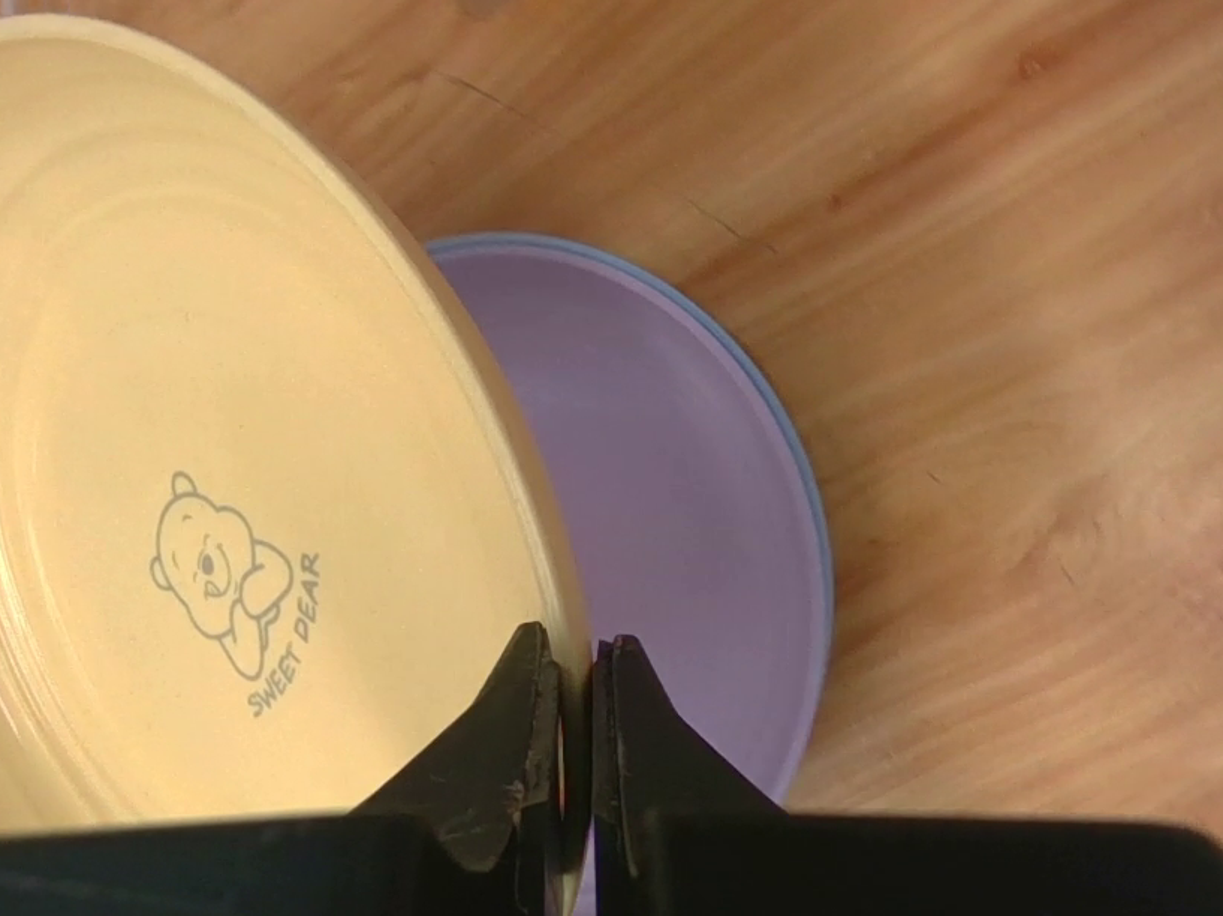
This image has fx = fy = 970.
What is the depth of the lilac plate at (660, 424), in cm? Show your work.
Real size ≈ 15.0 cm
Edge pixels: (570, 243), (794, 769)
Apparent size = √((794 − 570)² + (769 − 243)²) = 572 px
Distance from the camera = focal length × real size ÷ apparent size = 970 × 15.0 ÷ 572 = 25.4 cm
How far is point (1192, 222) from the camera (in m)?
0.224
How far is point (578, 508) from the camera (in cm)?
28.9
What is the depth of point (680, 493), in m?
0.273
